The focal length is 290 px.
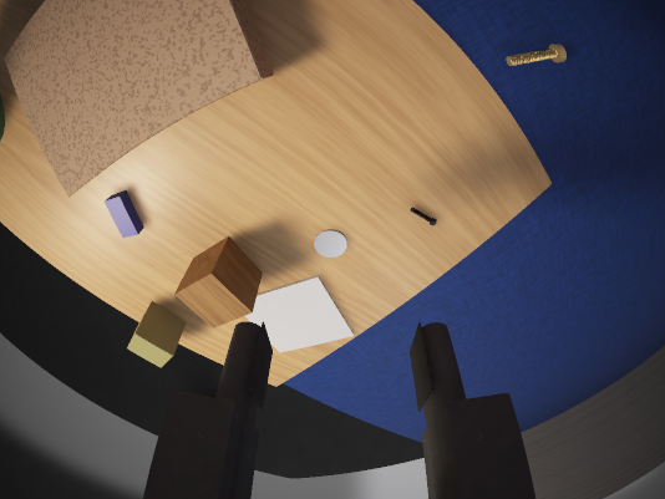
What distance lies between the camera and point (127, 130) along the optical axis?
11.7cm

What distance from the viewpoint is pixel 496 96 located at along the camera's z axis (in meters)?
0.132

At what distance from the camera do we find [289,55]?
124 millimetres

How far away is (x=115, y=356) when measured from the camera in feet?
5.779

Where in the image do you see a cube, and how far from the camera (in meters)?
[221,284], 0.164 meters

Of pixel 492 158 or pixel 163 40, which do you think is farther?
pixel 492 158

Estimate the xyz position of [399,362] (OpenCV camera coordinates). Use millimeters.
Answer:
(70, 118, 287)

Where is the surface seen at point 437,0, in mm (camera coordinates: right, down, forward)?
(52, -126, 104)

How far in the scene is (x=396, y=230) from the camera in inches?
7.37

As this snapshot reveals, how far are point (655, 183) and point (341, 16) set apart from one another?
0.302 meters

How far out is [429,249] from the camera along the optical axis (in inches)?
7.72

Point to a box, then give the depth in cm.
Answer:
[130,57], 9.5 cm

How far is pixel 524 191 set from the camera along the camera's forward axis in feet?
0.545

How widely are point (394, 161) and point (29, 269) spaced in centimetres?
234.7

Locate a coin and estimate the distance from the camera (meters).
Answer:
(330, 243), 0.191 meters

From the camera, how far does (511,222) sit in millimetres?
183

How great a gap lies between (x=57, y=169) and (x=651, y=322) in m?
0.793

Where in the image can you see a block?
(123, 214)

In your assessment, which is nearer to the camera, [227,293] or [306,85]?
[306,85]

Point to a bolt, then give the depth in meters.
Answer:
[425, 217], 0.177 meters

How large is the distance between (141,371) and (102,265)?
7.627 ft

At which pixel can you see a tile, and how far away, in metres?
[299, 315], 0.233 metres

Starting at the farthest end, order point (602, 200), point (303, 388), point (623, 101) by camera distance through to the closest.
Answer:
point (303, 388) > point (602, 200) > point (623, 101)
